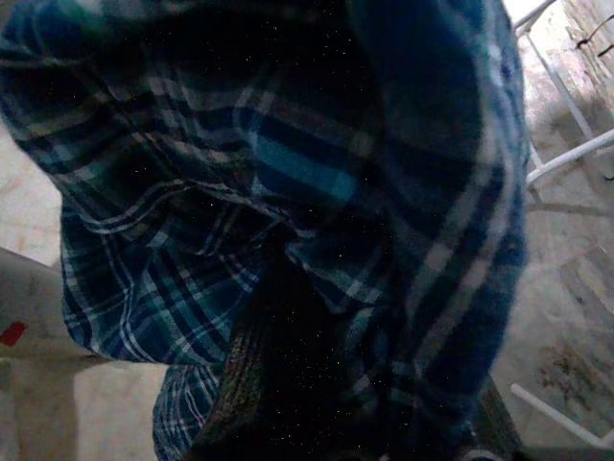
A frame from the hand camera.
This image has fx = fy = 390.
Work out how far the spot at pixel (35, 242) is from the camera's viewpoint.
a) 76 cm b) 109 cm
a
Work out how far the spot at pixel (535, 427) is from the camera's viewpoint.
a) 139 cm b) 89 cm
b
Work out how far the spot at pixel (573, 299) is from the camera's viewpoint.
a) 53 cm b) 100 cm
b
